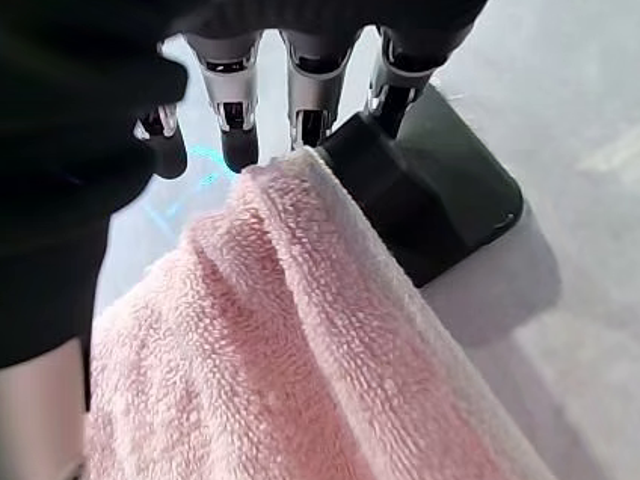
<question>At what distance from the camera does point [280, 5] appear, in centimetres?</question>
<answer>Somewhere near 8.9 cm.</answer>
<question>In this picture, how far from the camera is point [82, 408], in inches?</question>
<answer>3.0 in from the camera.</answer>
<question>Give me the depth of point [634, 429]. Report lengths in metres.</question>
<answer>Around 0.185 m.</answer>
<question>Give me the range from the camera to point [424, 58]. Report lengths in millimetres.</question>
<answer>136 mm or so.</answer>
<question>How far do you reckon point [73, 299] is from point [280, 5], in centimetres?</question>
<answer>roughly 6.3 cm</answer>
